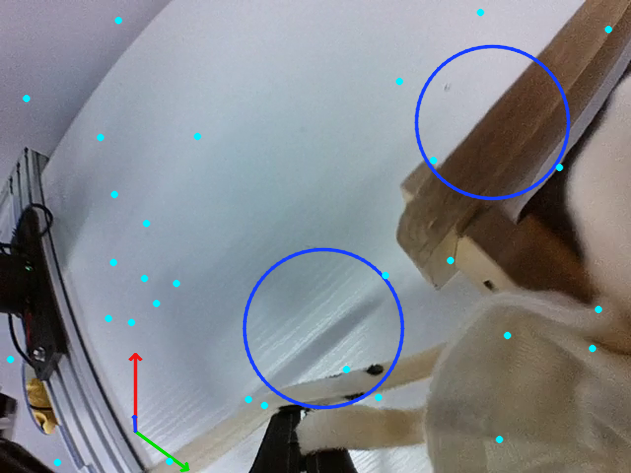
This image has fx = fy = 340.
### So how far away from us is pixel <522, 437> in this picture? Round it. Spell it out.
four inches

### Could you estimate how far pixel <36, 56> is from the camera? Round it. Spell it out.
eleven inches

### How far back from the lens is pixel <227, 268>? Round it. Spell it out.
eight inches

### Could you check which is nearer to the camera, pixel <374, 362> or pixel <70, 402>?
pixel <374, 362>

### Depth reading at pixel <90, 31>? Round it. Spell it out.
twelve inches

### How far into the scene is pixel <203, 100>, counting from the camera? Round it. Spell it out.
ten inches

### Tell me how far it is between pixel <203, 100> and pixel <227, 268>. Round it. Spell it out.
five inches

